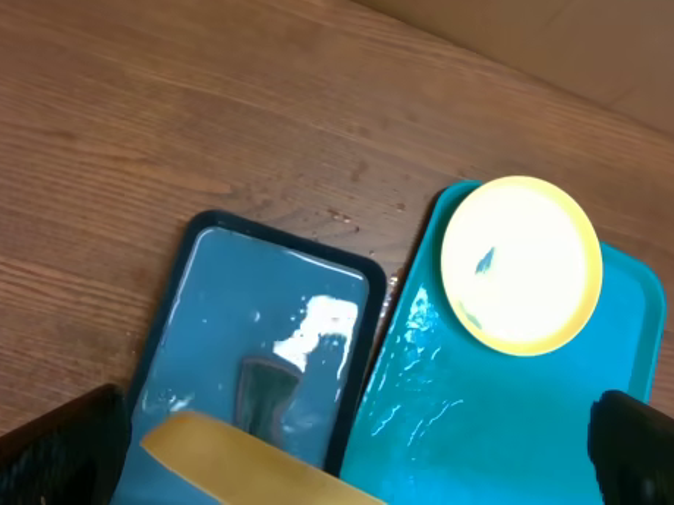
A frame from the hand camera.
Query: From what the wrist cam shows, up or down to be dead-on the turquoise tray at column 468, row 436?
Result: Down.
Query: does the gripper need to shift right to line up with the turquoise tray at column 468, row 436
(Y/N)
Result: Y.
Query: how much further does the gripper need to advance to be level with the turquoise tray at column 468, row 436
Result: 0.270 m.
